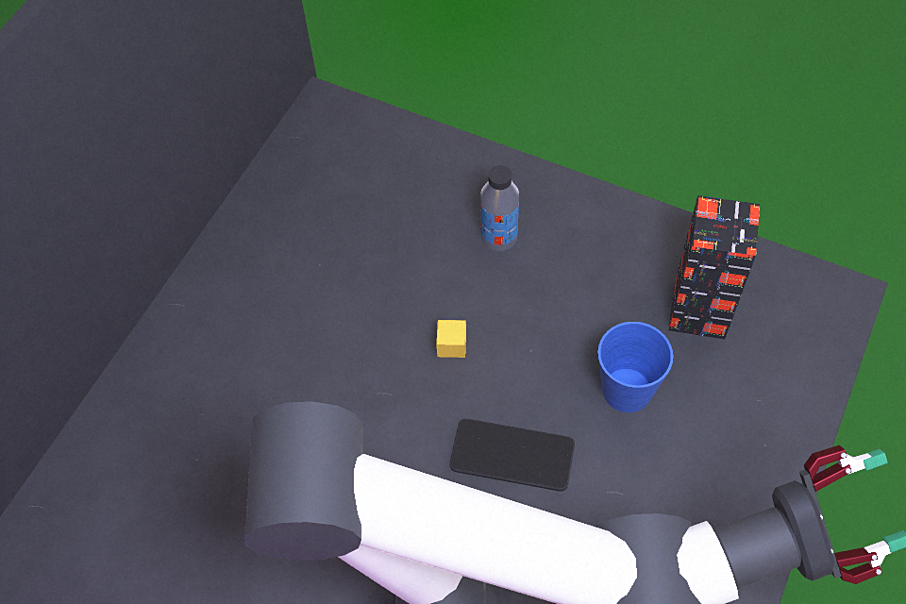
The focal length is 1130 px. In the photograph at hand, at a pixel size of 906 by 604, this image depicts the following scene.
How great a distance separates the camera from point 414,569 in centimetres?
105.1

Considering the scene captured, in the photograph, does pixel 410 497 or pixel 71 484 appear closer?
pixel 410 497

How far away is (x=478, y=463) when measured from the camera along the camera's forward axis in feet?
4.56

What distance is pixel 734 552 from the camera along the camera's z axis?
3.192ft

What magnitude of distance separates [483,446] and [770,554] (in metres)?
0.49

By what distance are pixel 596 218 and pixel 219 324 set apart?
0.54 meters

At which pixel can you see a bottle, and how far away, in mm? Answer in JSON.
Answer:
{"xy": [499, 209], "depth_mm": 1473}

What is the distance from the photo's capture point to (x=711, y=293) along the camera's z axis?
4.554ft

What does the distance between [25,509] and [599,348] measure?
2.393ft

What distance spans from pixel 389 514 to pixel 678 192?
190.5 cm

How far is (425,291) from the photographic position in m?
1.53

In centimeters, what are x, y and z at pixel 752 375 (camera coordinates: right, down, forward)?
(38.4, 9.4, 144.9)

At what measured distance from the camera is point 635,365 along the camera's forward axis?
4.740 ft

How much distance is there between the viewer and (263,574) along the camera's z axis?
1335 mm

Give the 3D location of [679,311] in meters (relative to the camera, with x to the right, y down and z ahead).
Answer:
(0.289, 0.013, 1.440)

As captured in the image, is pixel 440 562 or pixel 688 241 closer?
pixel 440 562

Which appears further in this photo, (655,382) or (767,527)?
(655,382)

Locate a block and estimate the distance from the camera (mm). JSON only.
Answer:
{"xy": [451, 338], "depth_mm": 1448}

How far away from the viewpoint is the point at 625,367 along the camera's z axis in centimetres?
145.2
